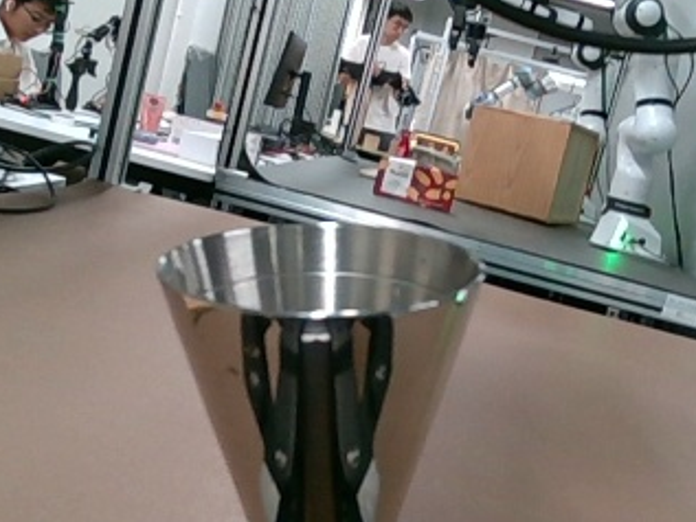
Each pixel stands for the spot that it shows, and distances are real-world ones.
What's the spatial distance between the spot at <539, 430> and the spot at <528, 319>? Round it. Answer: Going straight from the spot at <539, 430> to the spot at <528, 319> covers 17 inches.
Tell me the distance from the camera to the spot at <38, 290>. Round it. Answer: The spot at <38, 290> sits 25 inches from the camera.
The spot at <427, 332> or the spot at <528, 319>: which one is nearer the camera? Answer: Comparing how far the spot at <427, 332> and the spot at <528, 319> are from the camera, the nearer is the spot at <427, 332>.
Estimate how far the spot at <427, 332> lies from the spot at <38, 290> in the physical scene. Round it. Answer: The straight-line distance between the spot at <38, 290> and the spot at <427, 332> is 23 inches.
